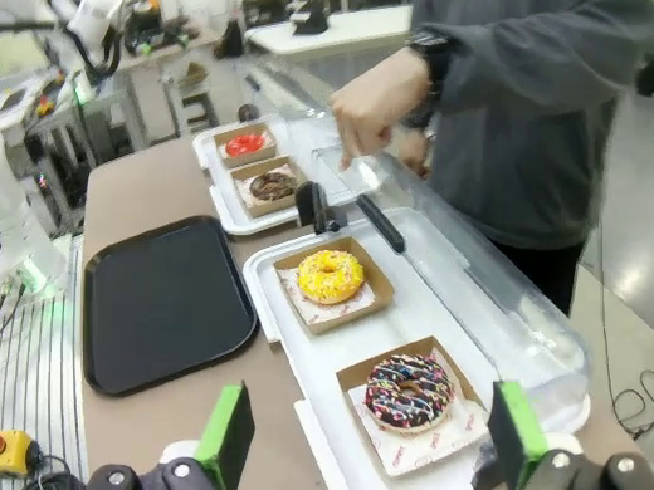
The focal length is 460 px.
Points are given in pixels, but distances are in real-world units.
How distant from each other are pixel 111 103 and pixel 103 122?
33.0cm

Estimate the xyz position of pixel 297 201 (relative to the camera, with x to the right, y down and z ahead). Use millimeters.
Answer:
(-49, -72, 748)

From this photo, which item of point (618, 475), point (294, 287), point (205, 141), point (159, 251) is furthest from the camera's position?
point (205, 141)

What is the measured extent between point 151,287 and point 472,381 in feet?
1.65

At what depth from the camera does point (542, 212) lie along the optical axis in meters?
0.67

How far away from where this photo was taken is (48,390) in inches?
28.55

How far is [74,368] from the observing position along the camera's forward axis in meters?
0.76

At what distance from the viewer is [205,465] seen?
101mm

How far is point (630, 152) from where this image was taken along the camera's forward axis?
242.8 centimetres

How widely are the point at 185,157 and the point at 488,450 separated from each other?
912 mm

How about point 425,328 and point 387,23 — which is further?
point 387,23

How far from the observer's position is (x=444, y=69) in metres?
0.45

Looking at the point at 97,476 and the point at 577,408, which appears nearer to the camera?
the point at 97,476

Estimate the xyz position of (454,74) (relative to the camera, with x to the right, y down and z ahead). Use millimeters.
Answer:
(132, -179, 439)

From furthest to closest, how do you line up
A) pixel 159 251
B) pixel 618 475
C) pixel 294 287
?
pixel 159 251 > pixel 294 287 > pixel 618 475

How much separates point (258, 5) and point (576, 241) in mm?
3228

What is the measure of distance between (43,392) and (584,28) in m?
1.02

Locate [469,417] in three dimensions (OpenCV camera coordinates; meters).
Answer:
(0.150, 0.184, 0.441)

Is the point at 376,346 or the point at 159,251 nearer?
the point at 376,346

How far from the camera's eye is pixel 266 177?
0.85 m

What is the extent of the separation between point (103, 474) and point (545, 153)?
66.6cm

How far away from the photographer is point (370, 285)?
629mm

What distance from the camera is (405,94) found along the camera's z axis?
44.8 centimetres
